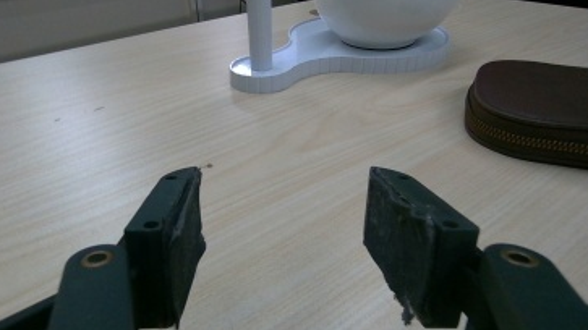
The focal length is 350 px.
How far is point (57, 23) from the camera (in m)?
1.47
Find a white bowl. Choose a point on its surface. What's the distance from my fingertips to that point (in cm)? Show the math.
Where the fingertips would meet: pixel (285, 191), depth ~ 11.4 cm
White bowl: pixel (381, 10), depth ~ 29.6 cm
Forward = object depth - fingertip depth = 29.6 - 11.4 = 18.2 cm
Right of the fingertips ~ 9.7 cm
Down from the fingertips ~ -14.2 cm
Straight-line distance = sqrt(forward**2 + right**2 + down**2) = sqrt(18.2**2 + 9.7**2 + (-14.2)**2) = 25.0 cm
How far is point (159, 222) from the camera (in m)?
0.07
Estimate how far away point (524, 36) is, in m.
0.40
